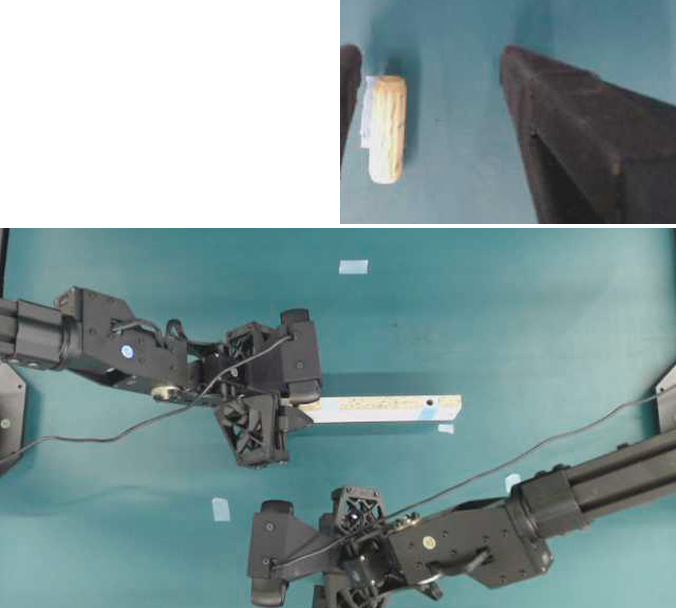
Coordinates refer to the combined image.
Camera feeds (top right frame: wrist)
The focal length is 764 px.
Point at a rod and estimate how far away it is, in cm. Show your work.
Position in the image: (386, 128)
Endpoints: (381, 182), (385, 75)
Span in the image = √((385 − 381)² + (182 − 75)²) = 107 px
Physical span ≈ 2.3 cm
Depth = focal length × physical span ÷ span in the image = 764 × 2.3 ÷ 107 = 16.4 cm
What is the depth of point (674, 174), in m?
0.078
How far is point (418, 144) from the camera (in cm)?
17.0
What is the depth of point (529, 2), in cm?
16.2
